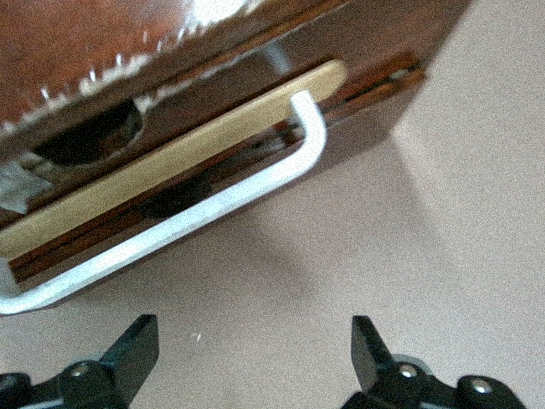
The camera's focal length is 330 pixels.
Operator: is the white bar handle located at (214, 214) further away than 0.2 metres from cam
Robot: nope
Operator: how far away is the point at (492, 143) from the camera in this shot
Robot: around 0.289 metres
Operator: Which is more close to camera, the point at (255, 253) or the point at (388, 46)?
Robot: the point at (388, 46)
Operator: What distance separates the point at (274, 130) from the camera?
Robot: around 0.177 metres
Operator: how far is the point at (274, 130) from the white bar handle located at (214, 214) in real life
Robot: around 0.062 metres
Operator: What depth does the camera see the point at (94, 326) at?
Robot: around 0.288 metres
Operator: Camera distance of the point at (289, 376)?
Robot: around 0.270 metres
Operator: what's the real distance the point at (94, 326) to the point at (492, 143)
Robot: around 0.387 metres
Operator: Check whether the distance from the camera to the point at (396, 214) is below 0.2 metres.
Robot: nope
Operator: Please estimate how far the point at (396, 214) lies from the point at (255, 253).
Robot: around 0.127 metres
